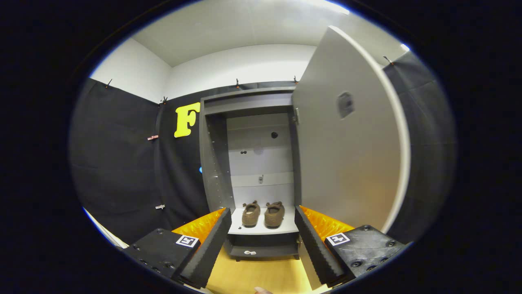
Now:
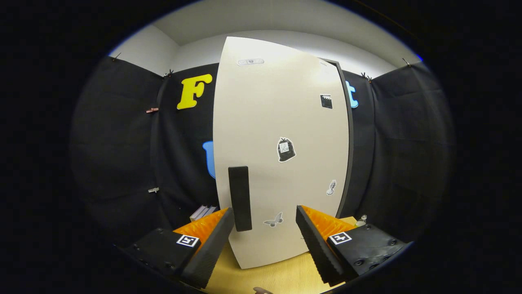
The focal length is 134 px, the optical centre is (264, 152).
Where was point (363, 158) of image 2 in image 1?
hidden
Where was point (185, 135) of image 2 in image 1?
[184, 164]
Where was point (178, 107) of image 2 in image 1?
[175, 135]
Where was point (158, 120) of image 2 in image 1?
[158, 147]
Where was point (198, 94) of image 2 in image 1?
[191, 123]
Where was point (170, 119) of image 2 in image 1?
[169, 145]
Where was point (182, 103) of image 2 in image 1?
[178, 132]
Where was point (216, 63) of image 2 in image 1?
[207, 89]
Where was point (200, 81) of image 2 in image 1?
[191, 110]
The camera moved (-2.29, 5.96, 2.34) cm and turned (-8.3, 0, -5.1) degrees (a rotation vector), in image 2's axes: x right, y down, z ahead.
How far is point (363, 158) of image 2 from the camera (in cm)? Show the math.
Same point in image 1: hidden, so can't triangulate
Depth ≈ 77.1 cm
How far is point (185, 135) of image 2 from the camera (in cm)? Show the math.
Same point in image 1: (184, 164)
Lens distortion: too large to triangulate
Depth ≈ 82.4 cm
